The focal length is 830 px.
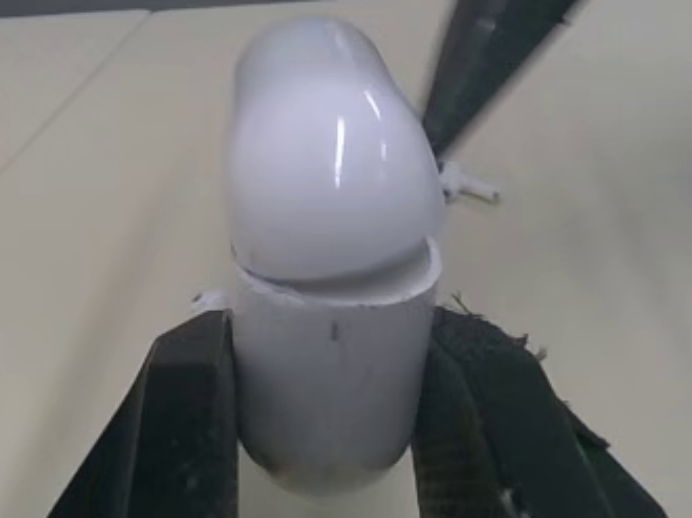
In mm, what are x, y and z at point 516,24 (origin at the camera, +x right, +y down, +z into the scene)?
(19, -26, 94)

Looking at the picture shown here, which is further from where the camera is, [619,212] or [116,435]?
[619,212]

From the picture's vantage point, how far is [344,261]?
2.88 inches

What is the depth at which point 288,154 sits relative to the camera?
7.3 cm

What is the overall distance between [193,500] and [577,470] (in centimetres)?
3.0

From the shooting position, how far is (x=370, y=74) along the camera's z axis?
0.082m

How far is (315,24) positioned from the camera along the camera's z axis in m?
0.092

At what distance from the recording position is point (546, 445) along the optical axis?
0.069 m

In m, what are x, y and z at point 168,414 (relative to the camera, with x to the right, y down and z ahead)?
(-0.015, 0.013, 0.070)

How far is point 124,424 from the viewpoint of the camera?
7.1cm

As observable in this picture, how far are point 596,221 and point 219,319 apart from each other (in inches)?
10.36

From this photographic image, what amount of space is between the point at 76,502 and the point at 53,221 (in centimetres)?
30.7

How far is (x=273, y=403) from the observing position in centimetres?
8.0

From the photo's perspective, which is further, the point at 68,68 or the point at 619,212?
the point at 68,68

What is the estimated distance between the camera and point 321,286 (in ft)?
0.245

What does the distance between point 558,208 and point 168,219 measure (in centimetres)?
15.9

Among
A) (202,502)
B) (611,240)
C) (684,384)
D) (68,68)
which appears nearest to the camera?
(202,502)

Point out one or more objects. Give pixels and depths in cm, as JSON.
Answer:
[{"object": "lid", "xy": [330, 166], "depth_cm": 7.2}]
